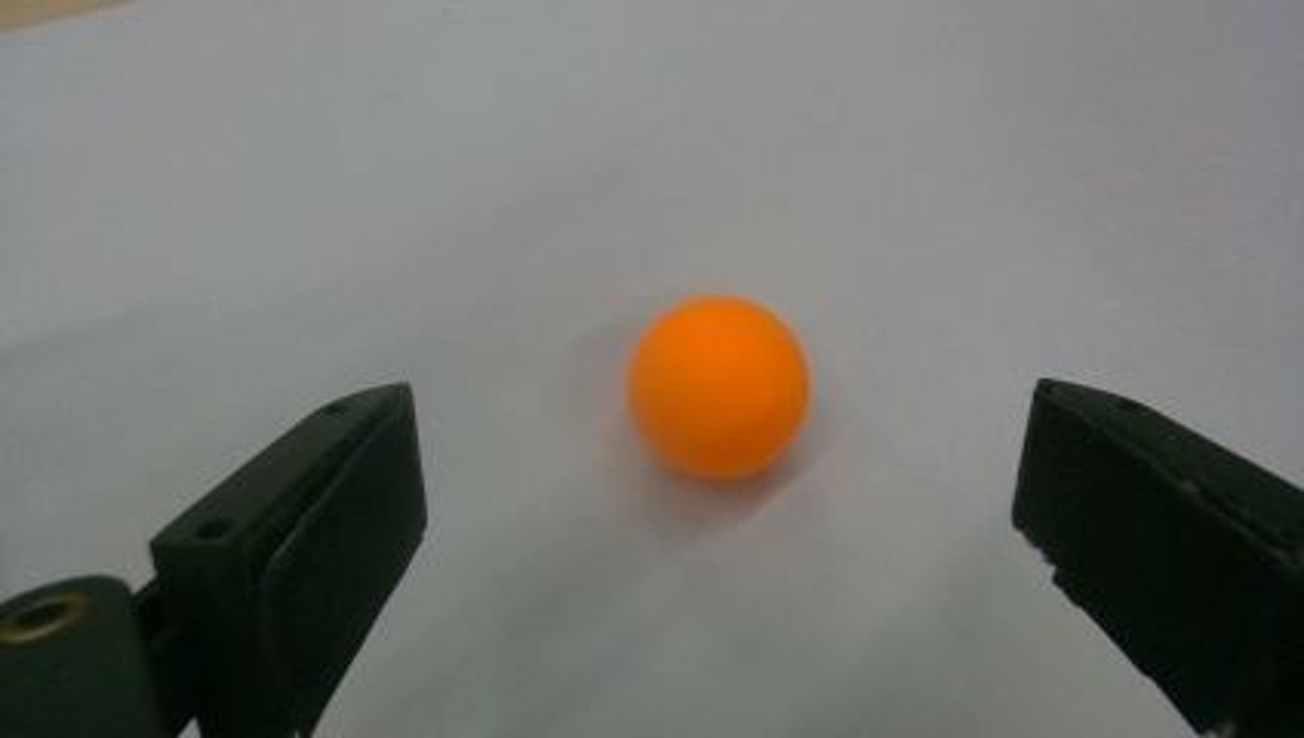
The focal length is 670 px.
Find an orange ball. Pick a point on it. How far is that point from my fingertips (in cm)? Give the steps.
Where the fingertips would meet: pixel (709, 413), depth ≈ 11.4 cm
Orange ball: pixel (718, 392), depth ≈ 13.3 cm
Forward = object depth − fingertip depth = 13.3 − 11.4 = 1.9 cm
Right of the fingertips ≈ 0.3 cm
Down from the fingertips ≈ -0.3 cm
Total distance = √(forward² + right² + down²) = √(1.9² + 0.3² + (-0.3)²) = 1.9 cm
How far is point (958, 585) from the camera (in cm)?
15.3
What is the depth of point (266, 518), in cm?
6.3
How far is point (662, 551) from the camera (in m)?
0.150
